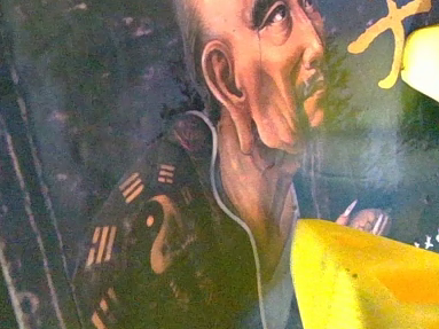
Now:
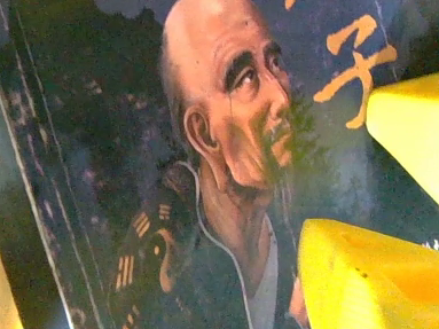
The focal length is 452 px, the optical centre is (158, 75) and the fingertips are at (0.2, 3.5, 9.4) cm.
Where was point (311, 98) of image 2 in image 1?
[345, 48]
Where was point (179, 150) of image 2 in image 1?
[194, 96]
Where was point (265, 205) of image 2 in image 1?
[292, 173]
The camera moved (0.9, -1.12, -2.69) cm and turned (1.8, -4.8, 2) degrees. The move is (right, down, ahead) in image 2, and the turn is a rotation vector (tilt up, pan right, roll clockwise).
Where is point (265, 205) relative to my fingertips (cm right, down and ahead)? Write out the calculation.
Match in image 1: (292, 173)
Lens distortion: small
With the camera's turn undone = (292, 173) rotated by (-1.8, 4.8, -2) degrees = (339, 186)
Shift in x = 339 - 265 = 74 px
Pixels from centre = 339 - 158 = 181 px
Depth = (focal length * move right - pixels from centre * move ahead) / shift = (452 * 0.9 - 181 * (-2.69)) / 74 = (406.8 - (-486.89)) / 74 = 893.69 / 74 = 12.1 cm
Right of the camera = (x - centre x) * depth / focal length = (265 - 158) * 12.1 / 452 = 2.9 cm
Down from the camera = (y - centre y) * depth / focal length = (205 - 75) * 12.1 / 452 = 3.5 cm
From the fingertips = (right, down, depth) - fingertips = (2.9, 3.5, 12.1) - (0.2, 3.5, 9.4) = (2.7, 0.0, 2.7) cm
Is that point where the fingertips would close? no
